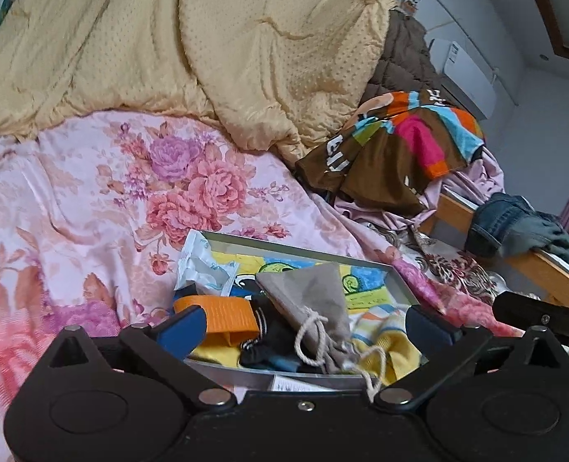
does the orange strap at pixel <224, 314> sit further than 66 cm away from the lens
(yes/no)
No.

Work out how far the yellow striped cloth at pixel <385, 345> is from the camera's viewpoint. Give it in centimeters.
31.8 cm.

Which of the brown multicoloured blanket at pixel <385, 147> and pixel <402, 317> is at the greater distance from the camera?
The brown multicoloured blanket at pixel <385, 147>.

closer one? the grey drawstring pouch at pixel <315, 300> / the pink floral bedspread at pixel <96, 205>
The grey drawstring pouch.

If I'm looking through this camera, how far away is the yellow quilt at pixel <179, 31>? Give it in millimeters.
713 mm.

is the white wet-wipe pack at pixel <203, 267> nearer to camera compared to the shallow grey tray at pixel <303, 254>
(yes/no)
Yes.

